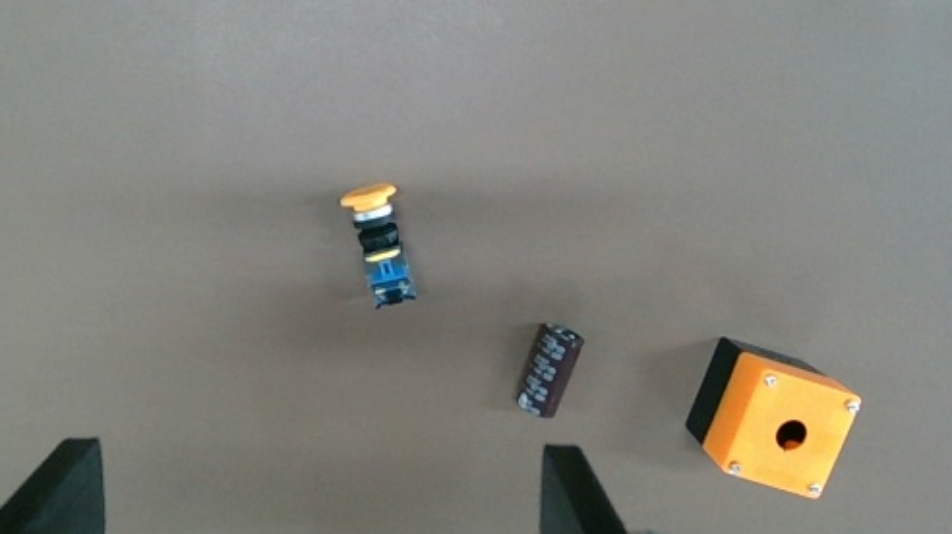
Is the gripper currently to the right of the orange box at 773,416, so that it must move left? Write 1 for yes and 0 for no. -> 0
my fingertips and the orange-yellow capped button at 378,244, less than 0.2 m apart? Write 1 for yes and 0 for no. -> 0
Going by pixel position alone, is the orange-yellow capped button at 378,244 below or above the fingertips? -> The orange-yellow capped button at 378,244 appears above the fingertips in the photo.
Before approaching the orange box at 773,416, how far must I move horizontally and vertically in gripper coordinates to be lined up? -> It's 276 mm right and 128 mm down.
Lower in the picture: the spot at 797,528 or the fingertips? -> The spot at 797,528 is lower in the picture.
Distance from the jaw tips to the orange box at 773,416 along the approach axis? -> Around 314 mm forward.
